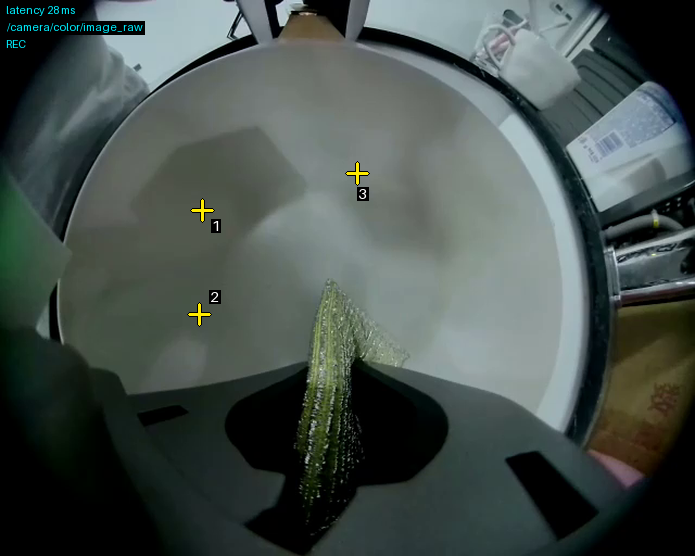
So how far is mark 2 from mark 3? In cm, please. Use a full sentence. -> The segment joining mark 2 and mark 3 has a length of 18.0 cm.
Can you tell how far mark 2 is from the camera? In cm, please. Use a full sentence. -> Looking through the camera, mark 2 is about 10.2 cm away.
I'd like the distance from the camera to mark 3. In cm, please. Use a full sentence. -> In this image, the depth of mark 3 is roughly 13.5 cm.
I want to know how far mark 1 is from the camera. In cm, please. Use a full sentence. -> Along the camera's viewing axis, mark 1 is 10.8 cm out.
